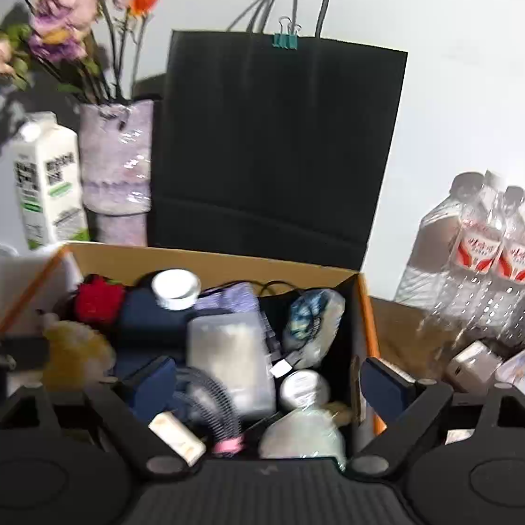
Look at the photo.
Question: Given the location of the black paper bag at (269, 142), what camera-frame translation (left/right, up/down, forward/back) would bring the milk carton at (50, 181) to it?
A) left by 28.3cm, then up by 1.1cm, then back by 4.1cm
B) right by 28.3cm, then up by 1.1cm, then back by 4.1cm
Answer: B

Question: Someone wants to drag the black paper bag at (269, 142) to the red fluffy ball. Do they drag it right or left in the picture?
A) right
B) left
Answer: B

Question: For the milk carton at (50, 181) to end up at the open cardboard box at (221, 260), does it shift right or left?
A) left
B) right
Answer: B

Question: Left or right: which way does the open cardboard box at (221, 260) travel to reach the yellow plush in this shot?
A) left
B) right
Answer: A

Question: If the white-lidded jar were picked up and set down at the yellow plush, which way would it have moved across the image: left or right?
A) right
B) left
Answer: B

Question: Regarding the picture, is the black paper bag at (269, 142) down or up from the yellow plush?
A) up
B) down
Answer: A

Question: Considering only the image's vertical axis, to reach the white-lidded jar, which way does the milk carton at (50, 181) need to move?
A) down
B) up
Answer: A

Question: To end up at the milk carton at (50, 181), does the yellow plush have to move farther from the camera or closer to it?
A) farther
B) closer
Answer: A

